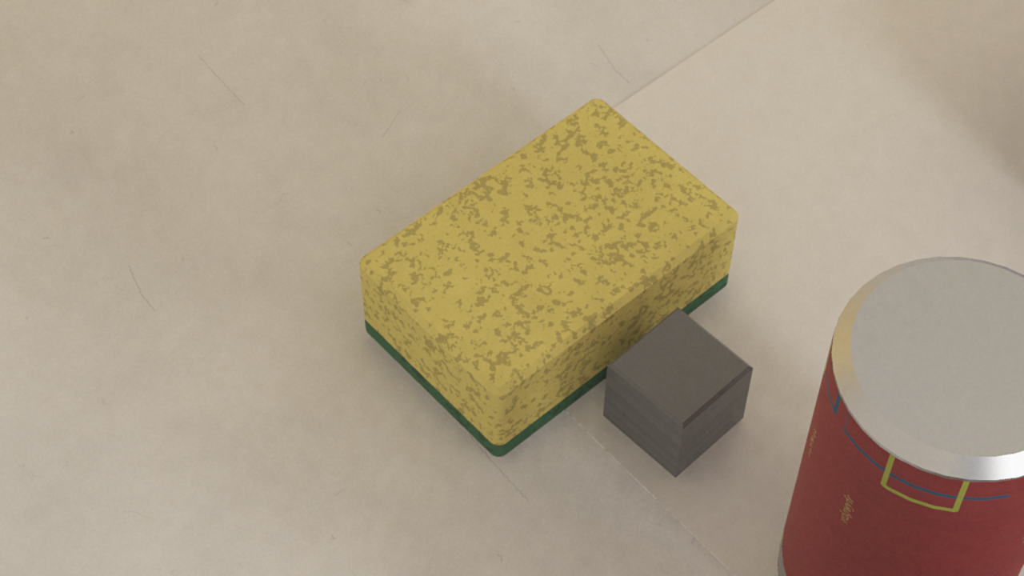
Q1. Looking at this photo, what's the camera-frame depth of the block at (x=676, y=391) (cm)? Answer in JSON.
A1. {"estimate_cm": 57.7}

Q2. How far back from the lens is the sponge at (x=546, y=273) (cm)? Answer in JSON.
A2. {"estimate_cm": 59.3}

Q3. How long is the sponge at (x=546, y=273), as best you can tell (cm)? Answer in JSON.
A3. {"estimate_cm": 10.9}

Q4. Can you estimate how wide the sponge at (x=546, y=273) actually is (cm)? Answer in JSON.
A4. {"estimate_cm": 7.2}

